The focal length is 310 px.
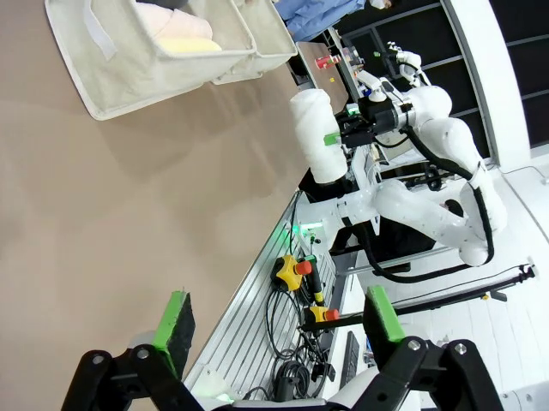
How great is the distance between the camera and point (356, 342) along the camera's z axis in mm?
1175

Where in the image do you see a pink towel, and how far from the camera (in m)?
[168,14], 0.388 m

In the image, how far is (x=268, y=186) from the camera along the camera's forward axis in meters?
0.686

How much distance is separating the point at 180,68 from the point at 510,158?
4.745 m

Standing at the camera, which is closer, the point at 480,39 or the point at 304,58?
the point at 304,58

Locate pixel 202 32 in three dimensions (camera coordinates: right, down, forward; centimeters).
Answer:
(-12.4, -30.6, 46.7)

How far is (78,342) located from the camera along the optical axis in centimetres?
24.5

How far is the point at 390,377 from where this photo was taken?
81 millimetres

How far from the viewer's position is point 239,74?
0.646m

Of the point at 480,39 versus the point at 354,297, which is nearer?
the point at 354,297

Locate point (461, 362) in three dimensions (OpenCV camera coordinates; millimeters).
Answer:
(63, 51, 82)

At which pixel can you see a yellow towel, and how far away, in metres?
(196,44), 0.434 metres

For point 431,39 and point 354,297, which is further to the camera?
point 431,39

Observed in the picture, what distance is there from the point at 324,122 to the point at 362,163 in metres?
1.823

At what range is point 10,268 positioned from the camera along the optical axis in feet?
0.676

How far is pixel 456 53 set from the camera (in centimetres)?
335.5

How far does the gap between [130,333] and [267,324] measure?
0.516m

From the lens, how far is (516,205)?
3.114 metres

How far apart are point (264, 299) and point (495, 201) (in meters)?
0.663
